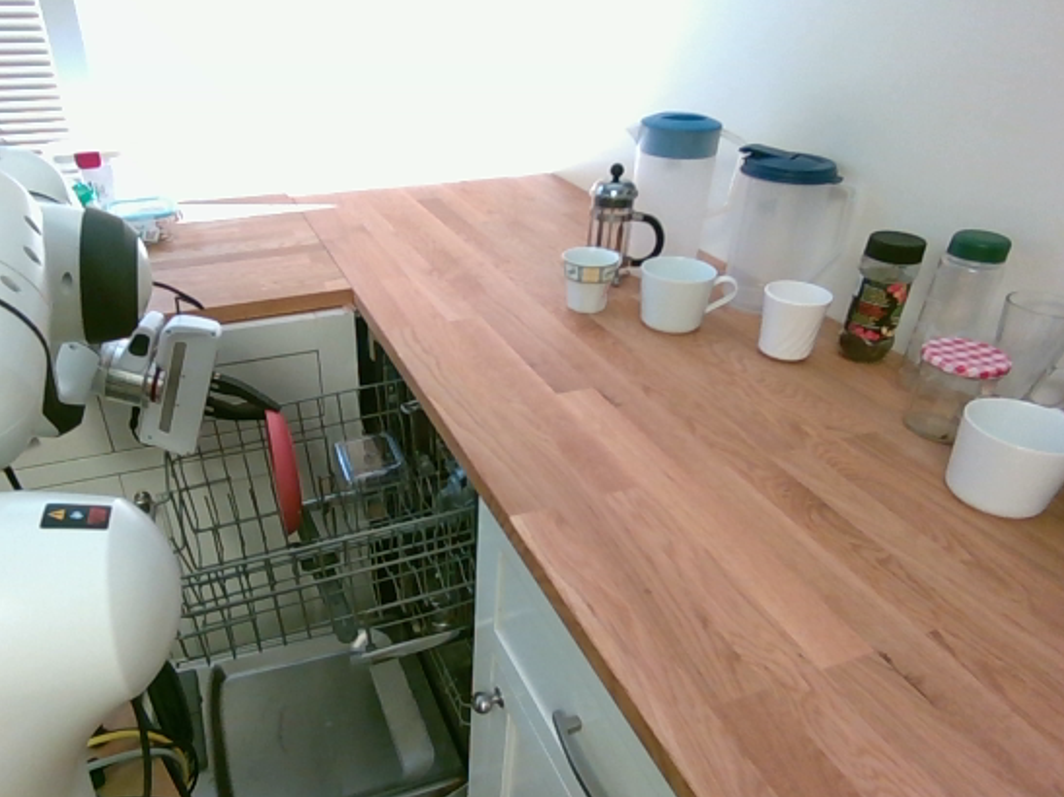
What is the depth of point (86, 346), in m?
0.915
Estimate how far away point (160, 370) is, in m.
1.021
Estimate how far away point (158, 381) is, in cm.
101.9
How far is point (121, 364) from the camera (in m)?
0.994
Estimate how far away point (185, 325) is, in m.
0.996
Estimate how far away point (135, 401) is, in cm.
102.2
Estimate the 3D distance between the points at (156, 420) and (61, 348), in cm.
19.3
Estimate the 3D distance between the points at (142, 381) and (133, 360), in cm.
3.1
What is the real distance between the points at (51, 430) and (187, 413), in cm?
19.3
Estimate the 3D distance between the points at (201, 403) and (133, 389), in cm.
9.2
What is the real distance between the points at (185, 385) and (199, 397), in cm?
2.4
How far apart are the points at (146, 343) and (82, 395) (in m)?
0.112
